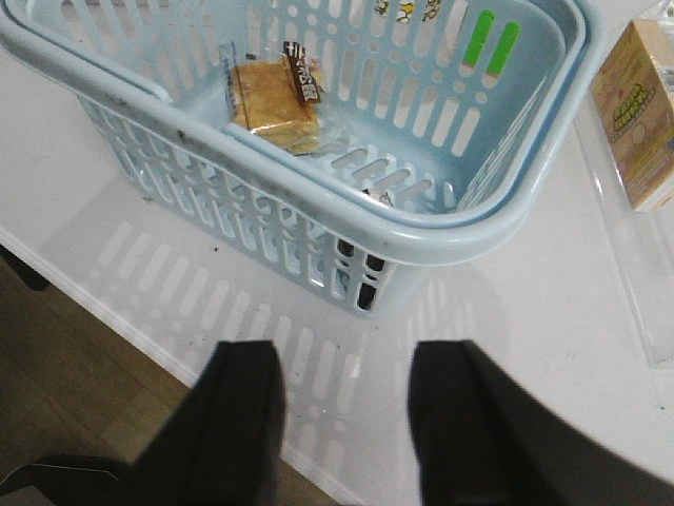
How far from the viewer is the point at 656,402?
0.390m

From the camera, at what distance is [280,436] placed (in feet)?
0.339

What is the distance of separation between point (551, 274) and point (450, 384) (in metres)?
0.379

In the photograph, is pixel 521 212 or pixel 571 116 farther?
pixel 571 116

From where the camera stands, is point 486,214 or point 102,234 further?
point 102,234

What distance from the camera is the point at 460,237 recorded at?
0.225m

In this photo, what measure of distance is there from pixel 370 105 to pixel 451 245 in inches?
10.59

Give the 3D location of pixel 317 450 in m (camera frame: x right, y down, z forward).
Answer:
(-0.011, 0.143, 0.354)

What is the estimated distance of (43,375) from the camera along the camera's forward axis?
1151mm

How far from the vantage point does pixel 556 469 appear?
68 mm

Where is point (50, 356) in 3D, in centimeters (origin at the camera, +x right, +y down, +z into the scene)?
(-63.6, 26.0, 117.3)

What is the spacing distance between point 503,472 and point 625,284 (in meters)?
0.424

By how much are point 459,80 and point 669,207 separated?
24.6 cm

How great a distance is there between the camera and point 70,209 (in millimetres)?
428

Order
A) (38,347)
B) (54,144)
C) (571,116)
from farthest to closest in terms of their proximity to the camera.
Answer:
1. (38,347)
2. (54,144)
3. (571,116)

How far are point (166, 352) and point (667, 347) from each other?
0.386 meters

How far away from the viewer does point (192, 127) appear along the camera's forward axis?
242 mm

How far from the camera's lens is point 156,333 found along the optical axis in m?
0.384

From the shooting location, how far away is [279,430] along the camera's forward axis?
10.1 centimetres

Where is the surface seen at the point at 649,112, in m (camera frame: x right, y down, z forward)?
(0.272, -0.111, 0.451)

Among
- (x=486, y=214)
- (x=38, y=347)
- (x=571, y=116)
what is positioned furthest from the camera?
(x=38, y=347)

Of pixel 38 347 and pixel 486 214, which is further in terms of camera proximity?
pixel 38 347

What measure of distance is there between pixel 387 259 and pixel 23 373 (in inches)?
46.81
